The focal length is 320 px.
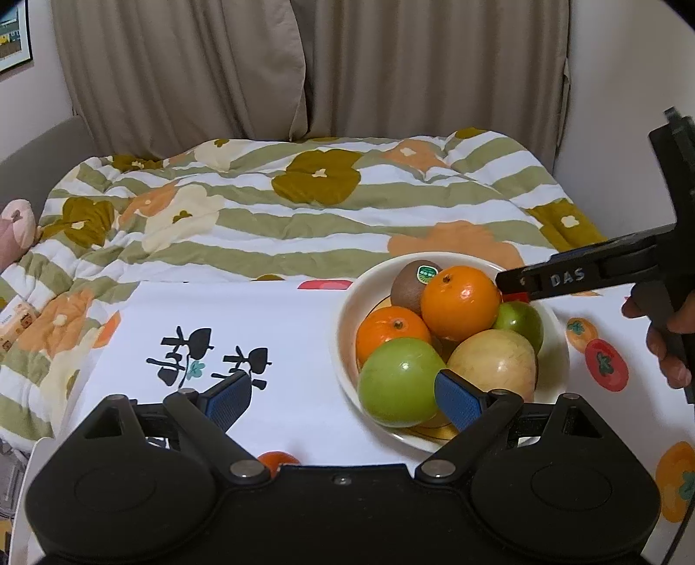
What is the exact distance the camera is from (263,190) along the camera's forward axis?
2.718 feet

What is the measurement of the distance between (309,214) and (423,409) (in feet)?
2.110

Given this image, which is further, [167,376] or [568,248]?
[568,248]

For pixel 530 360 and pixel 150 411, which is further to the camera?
pixel 530 360

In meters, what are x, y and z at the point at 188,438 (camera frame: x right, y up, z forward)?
(-0.040, -0.036, 0.073)

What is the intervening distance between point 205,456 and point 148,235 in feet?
2.860

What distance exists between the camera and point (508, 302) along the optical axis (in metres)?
0.228

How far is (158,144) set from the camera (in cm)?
115.8

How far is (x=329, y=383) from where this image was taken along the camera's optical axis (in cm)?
25.1

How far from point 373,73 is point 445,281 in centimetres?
108.5

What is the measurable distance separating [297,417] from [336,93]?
1.152 m

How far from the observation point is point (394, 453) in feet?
0.683

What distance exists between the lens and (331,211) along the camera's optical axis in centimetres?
76.0

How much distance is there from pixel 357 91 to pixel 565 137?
0.839 metres

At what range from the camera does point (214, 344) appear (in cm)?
28.3

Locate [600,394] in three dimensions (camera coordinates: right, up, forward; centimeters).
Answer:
(23.4, -8.4, 21.6)

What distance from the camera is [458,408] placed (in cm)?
11.5

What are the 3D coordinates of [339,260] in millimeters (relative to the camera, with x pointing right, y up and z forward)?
(-7, 79, 623)

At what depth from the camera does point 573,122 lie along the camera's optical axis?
85.9 cm

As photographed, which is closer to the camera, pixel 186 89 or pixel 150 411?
pixel 150 411

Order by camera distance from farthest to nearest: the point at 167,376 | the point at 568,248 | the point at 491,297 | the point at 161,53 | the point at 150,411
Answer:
the point at 161,53 → the point at 568,248 → the point at 167,376 → the point at 491,297 → the point at 150,411

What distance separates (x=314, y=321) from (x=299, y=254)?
0.386 m

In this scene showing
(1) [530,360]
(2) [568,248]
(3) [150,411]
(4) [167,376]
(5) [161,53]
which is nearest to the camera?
(3) [150,411]
